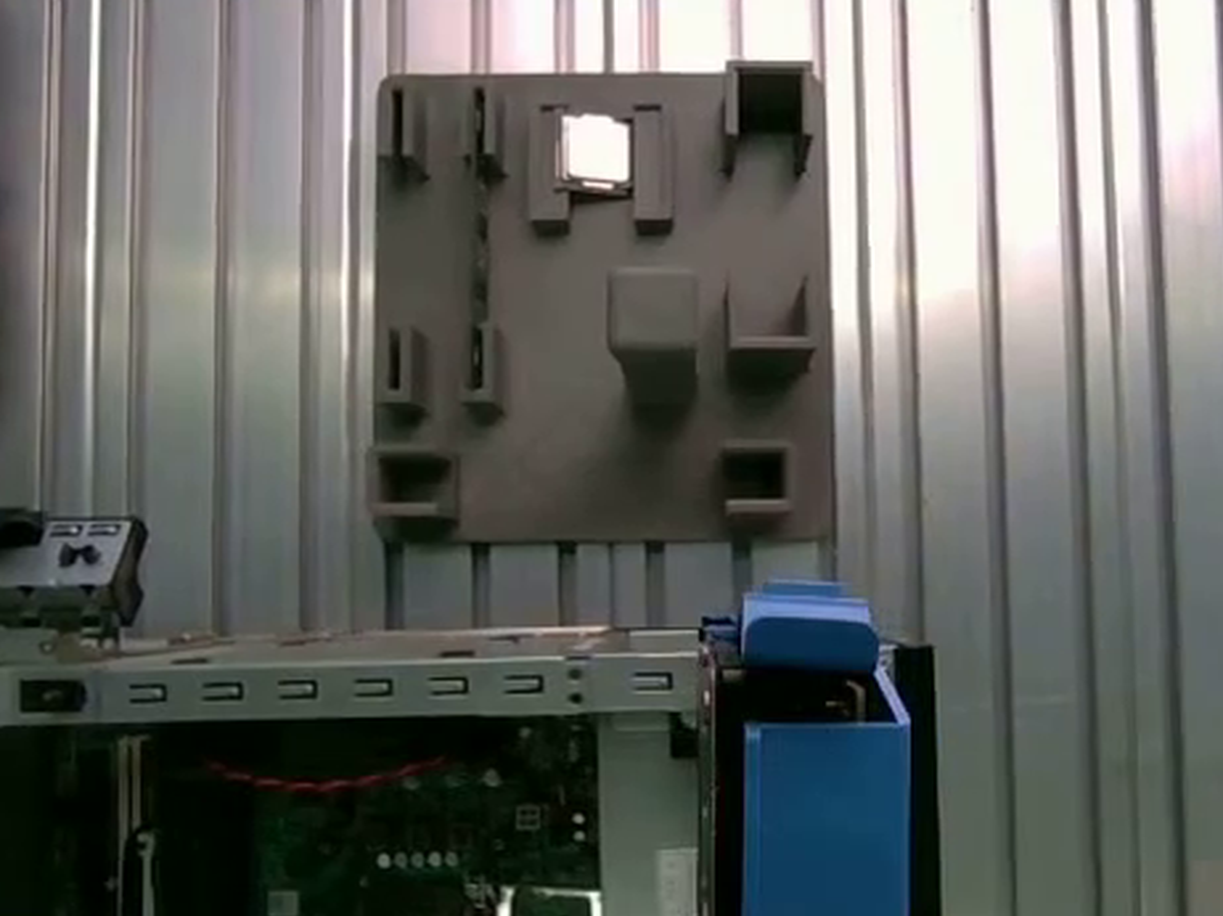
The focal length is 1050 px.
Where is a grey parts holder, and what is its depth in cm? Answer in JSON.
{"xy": [528, 255], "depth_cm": 47.6}
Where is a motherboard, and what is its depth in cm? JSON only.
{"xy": [377, 885], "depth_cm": 45.3}
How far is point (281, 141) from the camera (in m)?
0.484
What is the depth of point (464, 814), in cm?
45.5
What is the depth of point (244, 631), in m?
0.472
